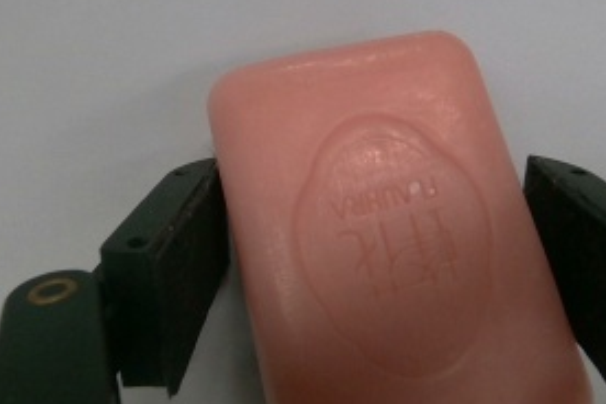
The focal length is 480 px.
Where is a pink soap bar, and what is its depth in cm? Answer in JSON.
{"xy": [413, 334], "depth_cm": 6.8}
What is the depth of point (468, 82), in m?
0.093
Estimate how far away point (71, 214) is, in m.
0.107
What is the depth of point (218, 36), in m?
0.119
